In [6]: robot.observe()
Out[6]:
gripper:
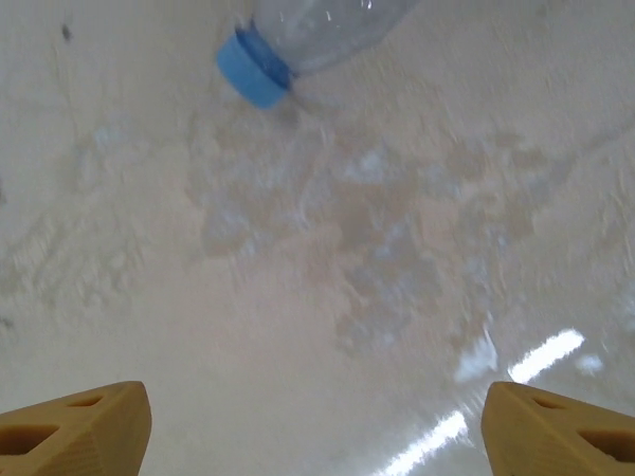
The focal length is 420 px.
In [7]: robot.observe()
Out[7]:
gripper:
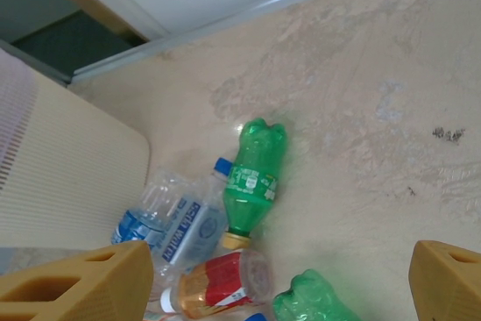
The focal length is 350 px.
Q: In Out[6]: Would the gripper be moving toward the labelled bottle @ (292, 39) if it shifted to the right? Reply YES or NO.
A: NO.
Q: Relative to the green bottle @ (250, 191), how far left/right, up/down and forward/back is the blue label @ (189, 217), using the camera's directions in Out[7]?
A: Left: 3.0 in, down: 1.4 in and forward: 0.9 in.
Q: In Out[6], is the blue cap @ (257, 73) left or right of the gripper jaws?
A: Left.
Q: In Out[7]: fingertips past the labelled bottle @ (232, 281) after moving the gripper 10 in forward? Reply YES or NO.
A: YES.
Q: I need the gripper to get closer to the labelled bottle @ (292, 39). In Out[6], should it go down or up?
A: Up.
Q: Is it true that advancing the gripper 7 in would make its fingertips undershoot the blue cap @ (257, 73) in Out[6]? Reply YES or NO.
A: NO.
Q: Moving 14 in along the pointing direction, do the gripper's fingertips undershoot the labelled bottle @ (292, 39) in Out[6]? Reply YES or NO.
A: NO.
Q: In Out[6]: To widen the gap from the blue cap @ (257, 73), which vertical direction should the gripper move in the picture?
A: Down.
